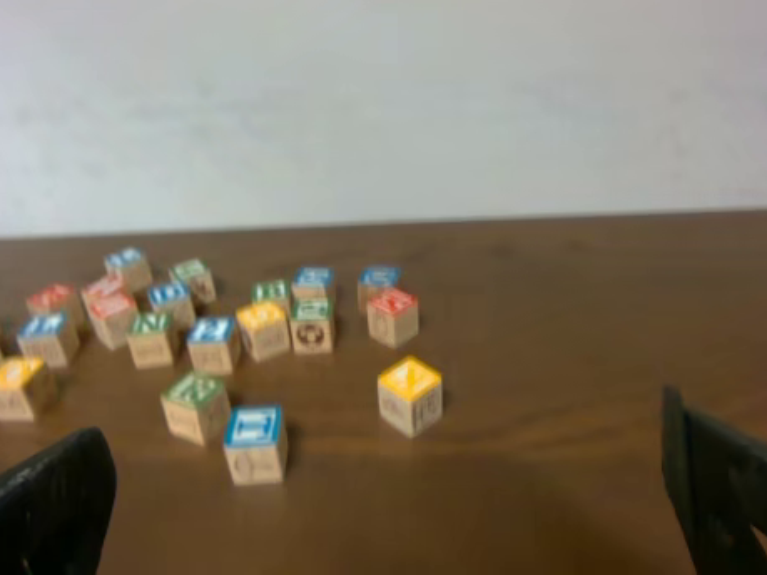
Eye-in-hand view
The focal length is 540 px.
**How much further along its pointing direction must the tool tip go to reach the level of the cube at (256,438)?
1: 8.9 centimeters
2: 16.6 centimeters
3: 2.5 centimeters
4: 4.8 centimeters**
2

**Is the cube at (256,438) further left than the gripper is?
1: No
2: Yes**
2

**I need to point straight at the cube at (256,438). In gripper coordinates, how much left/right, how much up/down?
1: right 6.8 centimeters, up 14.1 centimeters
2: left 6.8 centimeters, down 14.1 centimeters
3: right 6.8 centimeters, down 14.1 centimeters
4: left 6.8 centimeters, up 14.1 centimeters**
2

